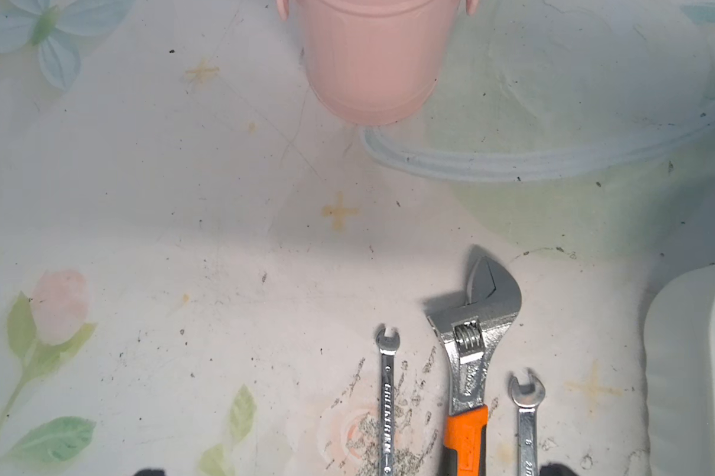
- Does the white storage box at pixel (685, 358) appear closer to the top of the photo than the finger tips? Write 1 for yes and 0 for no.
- 1.
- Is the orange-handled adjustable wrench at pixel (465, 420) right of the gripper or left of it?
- Right!
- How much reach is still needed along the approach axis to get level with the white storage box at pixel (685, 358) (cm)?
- Close to 9.0 cm.
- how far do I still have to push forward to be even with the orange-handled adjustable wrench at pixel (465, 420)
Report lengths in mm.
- 100 mm or so.
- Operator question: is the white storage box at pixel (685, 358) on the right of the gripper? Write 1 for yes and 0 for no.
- 1
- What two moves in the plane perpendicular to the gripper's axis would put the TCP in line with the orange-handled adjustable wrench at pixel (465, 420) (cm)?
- You'd move 6.6 cm to the right and 9.9 cm down.
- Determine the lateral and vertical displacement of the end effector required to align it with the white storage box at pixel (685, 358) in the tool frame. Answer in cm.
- The in-plane displacement from the gripper axis to the white storage box at pixel (685, 358) amounts to 16.7 cm to the right and 4.7 cm down.
